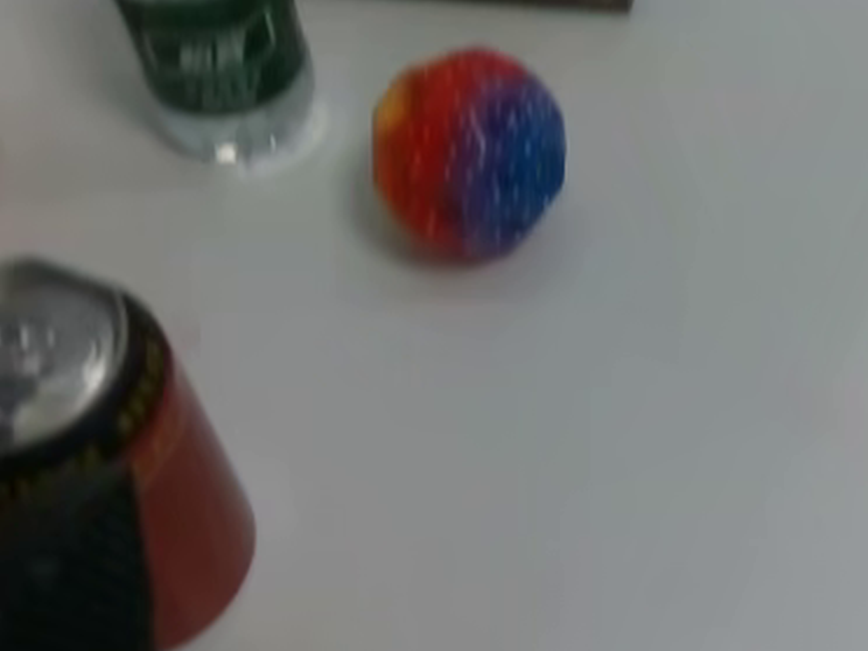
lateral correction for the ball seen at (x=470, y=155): left
